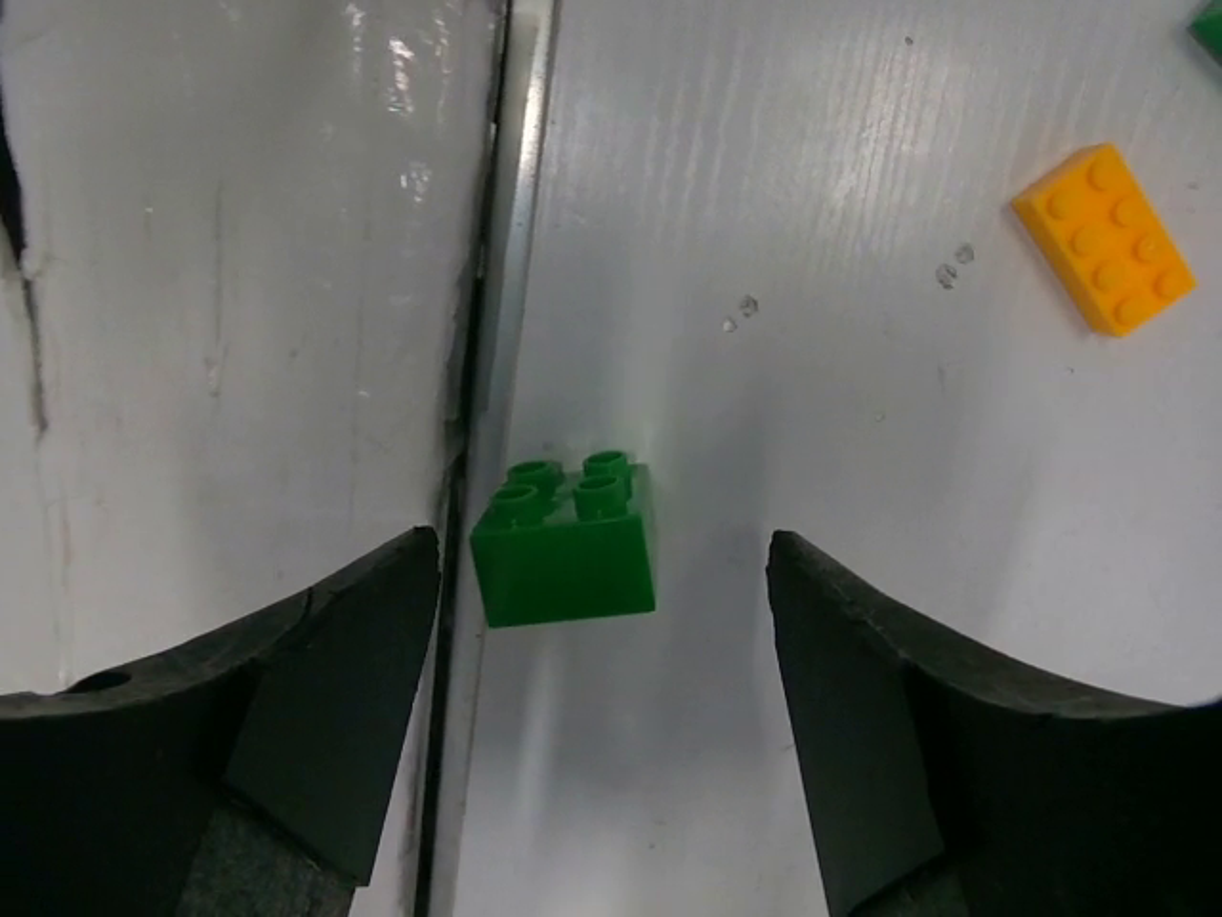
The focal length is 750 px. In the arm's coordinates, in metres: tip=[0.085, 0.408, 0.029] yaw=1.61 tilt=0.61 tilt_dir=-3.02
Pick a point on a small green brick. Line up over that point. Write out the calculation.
Small green brick: at (562, 539)
Where the gripper would land: (599, 547)
Offset right in the picture ~ -0.006 m
Offset up in the picture ~ 0.007 m
Picture right, in the arm's axes = (cos(yaw), sin(yaw)) = (cos(1.61), sin(1.61)) = (-0.039, 0.999)
Picture up, in the arm's axes = (-sin(yaw), cos(yaw)) = (-0.999, -0.039)
Move = offset right * picture right + offset up * picture up = -0.006 * (-0.039, 0.999) + 0.007 * (-0.999, -0.039) = (-0.007, -0.006) m
New position = tip + move = (0.085, 0.408) + (-0.007, -0.006) = (0.078, 0.402) m
Distance to move = sqrt((-0.007)**2 + (-0.006)**2) = 0.009 m
Lined up to begin with (within 0.02 m)? 0.009 < 0.02, so yes
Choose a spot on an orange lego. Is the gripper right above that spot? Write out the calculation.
Orange lego: at (1089, 214)
Where the gripper would land: (599, 547)
Offset right in the picture ~ 0.090 m
Offset up in the picture ~ 0.063 m
Picture right, in the arm's axes = (cos(yaw), sin(yaw)) = (cos(1.61), sin(1.61)) = (-0.039, 0.999)
Picture up, in the arm's axes = (-sin(yaw), cos(yaw)) = (-0.999, -0.039)
Move = offset right * picture right + offset up * picture up = 0.090 * (-0.039, 0.999) + 0.063 * (-0.999, -0.039) = (-0.066, 0.087) m
New position = tip + move = (0.085, 0.408) + (-0.066, 0.087) = (0.019, 0.495) m
Distance to move = sqrt((-0.066)**2 + 0.087**2) = 0.109 m
Lined up (within 0.02 m)? 0.109 >= 0.02, so no
